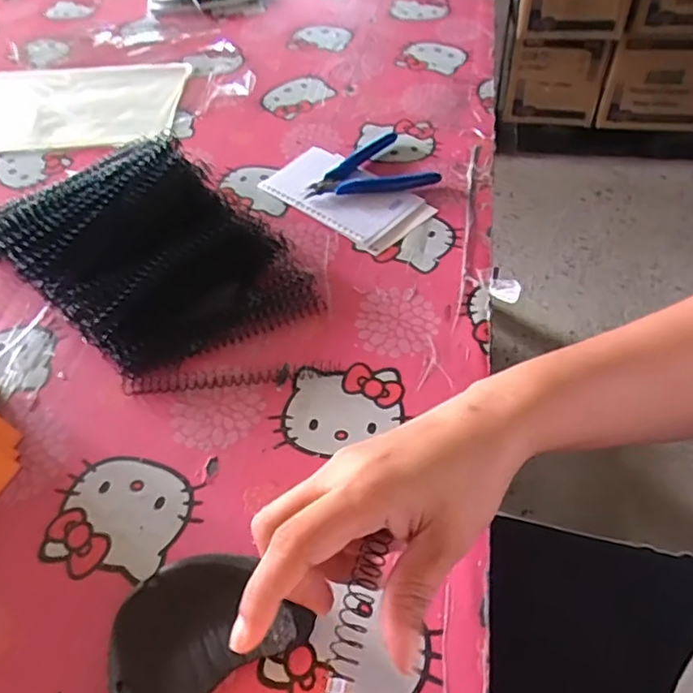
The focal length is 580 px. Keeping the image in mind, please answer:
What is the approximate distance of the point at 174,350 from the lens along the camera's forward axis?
0.419m

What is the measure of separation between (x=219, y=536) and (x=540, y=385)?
0.201 metres

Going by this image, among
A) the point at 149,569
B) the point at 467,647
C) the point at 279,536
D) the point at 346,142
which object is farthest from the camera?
the point at 346,142

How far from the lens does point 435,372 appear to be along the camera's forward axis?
0.408 metres

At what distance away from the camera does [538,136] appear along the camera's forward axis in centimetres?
193.5

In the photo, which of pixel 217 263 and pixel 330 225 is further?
pixel 330 225

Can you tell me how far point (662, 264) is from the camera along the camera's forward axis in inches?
65.73

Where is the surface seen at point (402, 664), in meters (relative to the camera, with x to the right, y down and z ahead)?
(0.021, 0.119, 0.219)

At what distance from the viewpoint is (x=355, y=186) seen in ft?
1.727

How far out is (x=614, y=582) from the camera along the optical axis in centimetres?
45.7

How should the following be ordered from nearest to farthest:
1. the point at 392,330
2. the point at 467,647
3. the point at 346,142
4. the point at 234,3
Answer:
the point at 467,647, the point at 392,330, the point at 346,142, the point at 234,3

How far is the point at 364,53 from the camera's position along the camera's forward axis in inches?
27.40

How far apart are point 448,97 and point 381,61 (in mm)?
120

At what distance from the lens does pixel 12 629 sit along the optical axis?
1.027ft

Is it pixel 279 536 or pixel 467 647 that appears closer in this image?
pixel 279 536

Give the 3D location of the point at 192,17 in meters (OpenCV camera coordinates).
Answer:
(-0.213, -0.457, 0.799)

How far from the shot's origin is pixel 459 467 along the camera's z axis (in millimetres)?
238

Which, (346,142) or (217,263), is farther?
(346,142)

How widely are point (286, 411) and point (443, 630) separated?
6.46 inches

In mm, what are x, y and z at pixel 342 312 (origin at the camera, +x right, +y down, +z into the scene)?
(-3, -27, 449)

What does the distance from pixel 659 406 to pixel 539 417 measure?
91 mm

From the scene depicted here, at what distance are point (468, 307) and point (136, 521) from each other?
27.2cm

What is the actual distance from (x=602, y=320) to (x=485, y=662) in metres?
1.413
